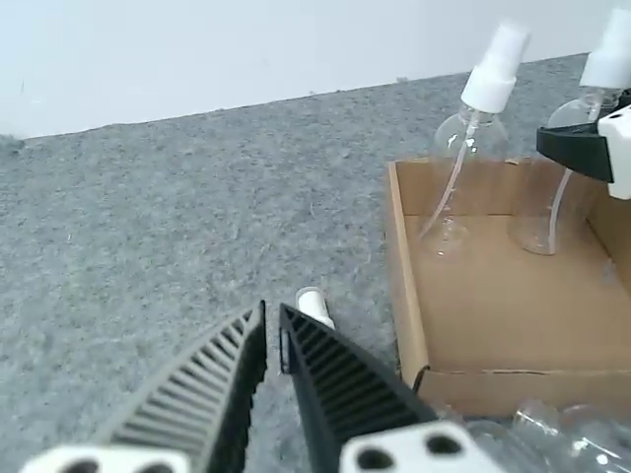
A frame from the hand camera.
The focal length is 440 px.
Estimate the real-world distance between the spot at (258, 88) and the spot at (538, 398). Approximately 43.6cm.
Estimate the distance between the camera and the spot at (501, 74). Approximately 23.8cm.
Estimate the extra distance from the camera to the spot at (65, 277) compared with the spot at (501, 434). Approximately 7.8cm.
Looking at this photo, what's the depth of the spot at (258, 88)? Approximately 52.3cm.
